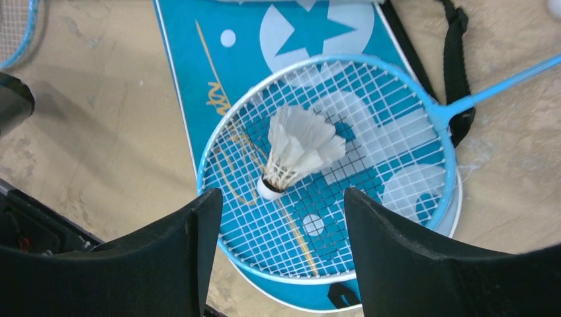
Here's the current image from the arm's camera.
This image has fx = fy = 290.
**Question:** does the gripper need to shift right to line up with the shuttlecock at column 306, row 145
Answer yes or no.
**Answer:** yes

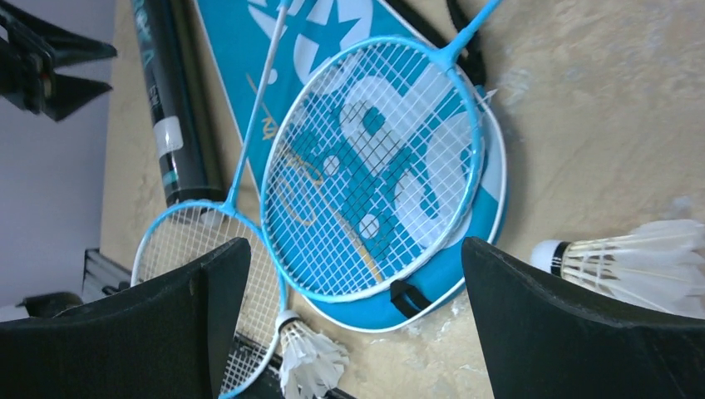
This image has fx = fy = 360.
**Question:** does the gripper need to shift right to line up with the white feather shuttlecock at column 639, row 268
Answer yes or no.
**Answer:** yes

